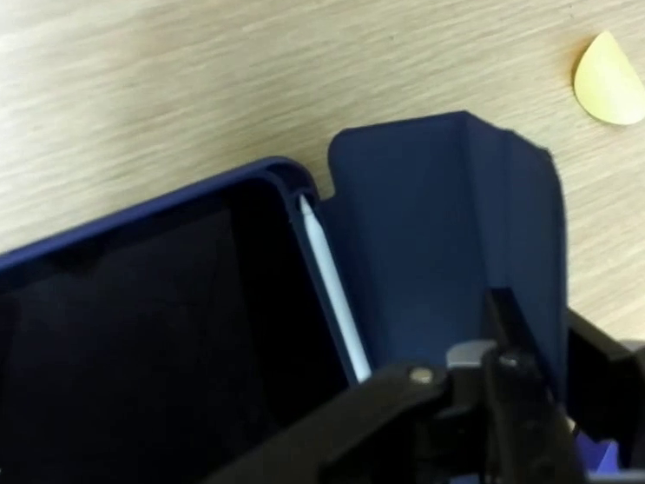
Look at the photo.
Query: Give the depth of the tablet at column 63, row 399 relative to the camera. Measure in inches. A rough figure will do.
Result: 10
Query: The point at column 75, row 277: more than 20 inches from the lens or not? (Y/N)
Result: N
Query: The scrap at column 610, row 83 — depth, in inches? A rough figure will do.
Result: 12
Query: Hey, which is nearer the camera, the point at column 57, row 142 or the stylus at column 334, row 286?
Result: point at column 57, row 142
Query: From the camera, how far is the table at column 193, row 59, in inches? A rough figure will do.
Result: 10
